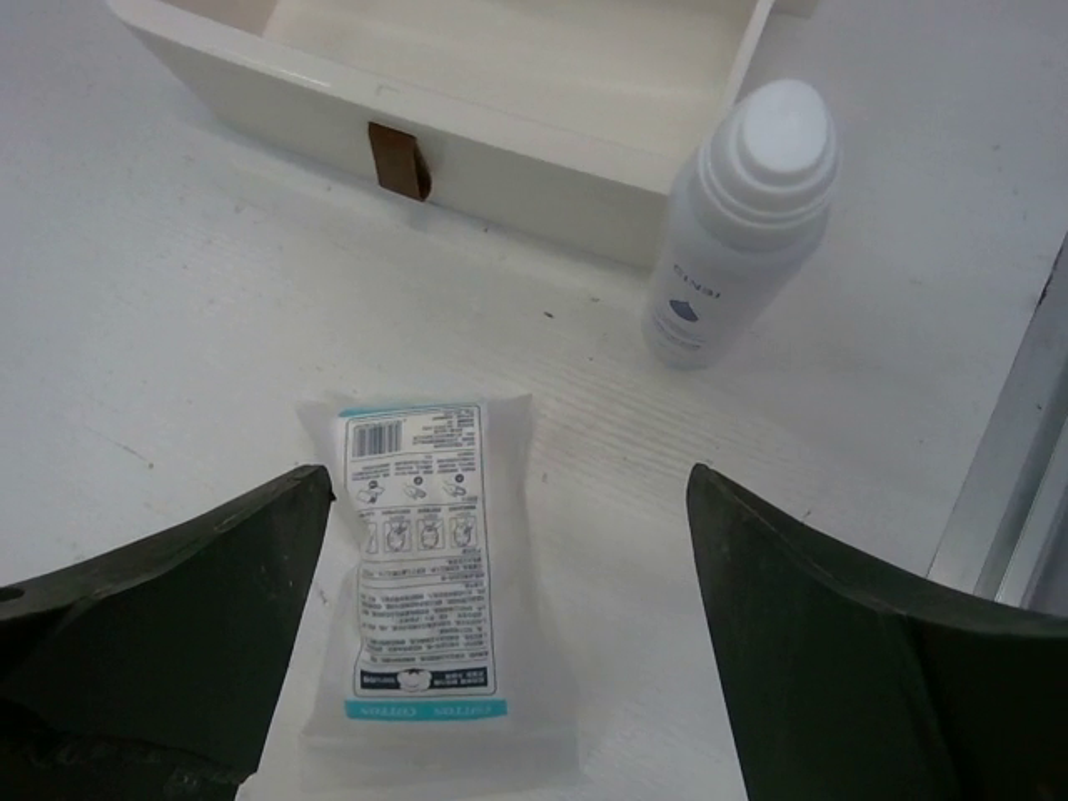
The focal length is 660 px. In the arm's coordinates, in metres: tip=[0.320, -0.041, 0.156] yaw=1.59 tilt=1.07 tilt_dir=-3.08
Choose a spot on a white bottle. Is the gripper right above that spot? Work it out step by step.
White bottle: pixel (735, 226)
Spot straight below the gripper: (547, 507)
Gap right in the image ≈ 0.053 m
Gap up in the image ≈ 0.060 m
Image right, in the arm's axes = (cos(yaw), sin(yaw)) = (cos(1.59), sin(1.59)) = (-0.019, 1.000)
Image up, in the arm's axes = (-sin(yaw), cos(yaw)) = (-1.000, -0.019)
Move = gap right * image right + gap up * image up = 0.053 * (-0.019, 1.000) + 0.060 * (-1.000, -0.019) = (-0.061, 0.052) m
Goal = tip + move = (0.320, -0.041) + (-0.061, 0.052) = (0.259, 0.011) m
Distance to move = sqrt((-0.061)^2 + 0.052^2) = 0.080 m
Lined up (within 0.02 m)? 0.080 >= 0.02, so no
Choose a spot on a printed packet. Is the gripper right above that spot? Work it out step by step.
Printed packet: pixel (426, 584)
Spot straight below the gripper: (547, 507)
Gap right in the image ≈ -0.042 m
Gap up in the image ≈ -0.030 m
Image right, in the arm's axes = (cos(yaw), sin(yaw)) = (cos(1.59), sin(1.59)) = (-0.019, 1.000)
Image up, in the arm's axes = (-sin(yaw), cos(yaw)) = (-1.000, -0.019)
Move = gap right * image right + gap up * image up = -0.042 * (-0.019, 1.000) + (-0.030) * (-1.000, -0.019) = (0.031, -0.041) m
Goal = tip + move = (0.320, -0.041) + (0.031, -0.041) = (0.351, -0.082) m
Distance to move = sqrt(0.031^2 + (-0.041)^2) = 0.051 m
Lined up (within 0.02 m)? 0.051 >= 0.02, so no
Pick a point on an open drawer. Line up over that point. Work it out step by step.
Open drawer: pixel (484, 75)
Spot straight below the gripper: (547, 507)
Gap right in the image ≈ -0.031 m
Gap up in the image ≈ 0.209 m
Image right, in the arm's axes = (cos(yaw), sin(yaw)) = (cos(1.59), sin(1.59)) = (-0.019, 1.000)
Image up, in the arm's axes = (-sin(yaw), cos(yaw)) = (-1.000, -0.019)
Move = gap right * image right + gap up * image up = -0.031 * (-0.019, 1.000) + 0.209 * (-1.000, -0.019) = (-0.208, -0.035) m
Goal = tip + move = (0.320, -0.041) + (-0.208, -0.035) = (0.112, -0.076) m
Distance to move = sqrt((-0.208)^2 + (-0.035)^2) = 0.211 m
Lined up before the move (within 0.02 m)? 0.211 >= 0.02, so no
